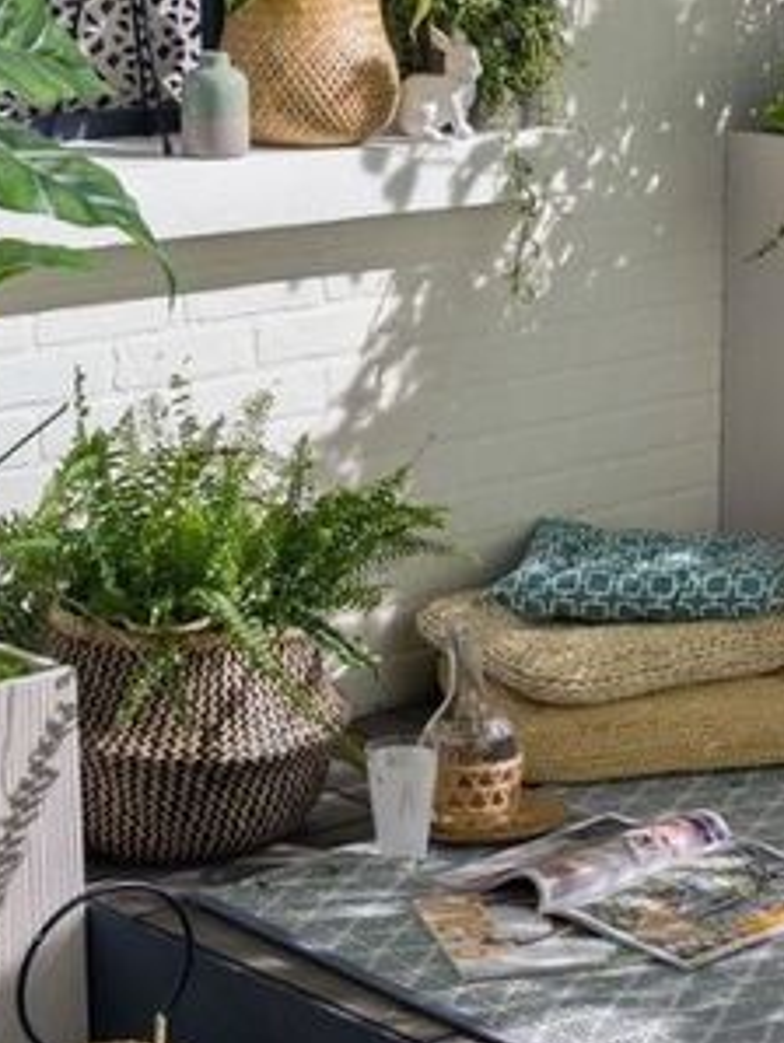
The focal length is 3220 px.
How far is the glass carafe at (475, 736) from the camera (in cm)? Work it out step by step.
Edges: (464, 628), (476, 845)
Actual span ≈ 29.7 cm
Span in the image = √((476 − 464)² + (845 − 628)²) = 217 px
Depth = focal length × actual span / span in the image = 3220 × 29.7 / 217 = 440.7 cm
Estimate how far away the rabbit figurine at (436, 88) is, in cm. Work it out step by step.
Edges: (438, 33), (437, 140)
Actual span ≈ 16.6 cm
Span in the image = √((438 − 437)² + (140 − 33)²) = 107 px
Depth = focal length × actual span / span in the image = 3220 × 16.6 / 107 = 499.6 cm
